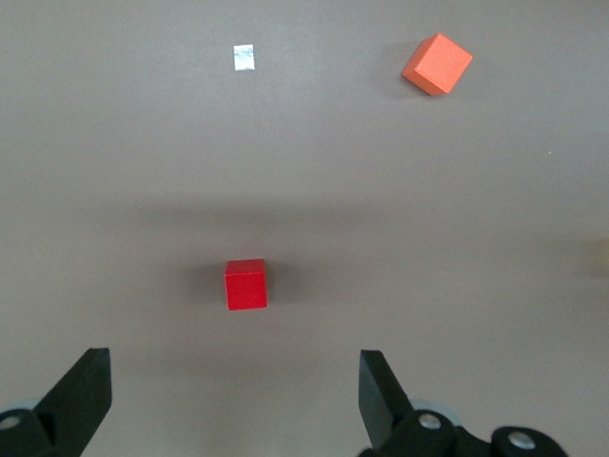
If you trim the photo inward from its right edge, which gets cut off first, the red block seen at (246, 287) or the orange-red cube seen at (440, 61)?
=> The orange-red cube.
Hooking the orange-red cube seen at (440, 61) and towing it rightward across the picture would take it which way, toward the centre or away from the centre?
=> Away from the centre.
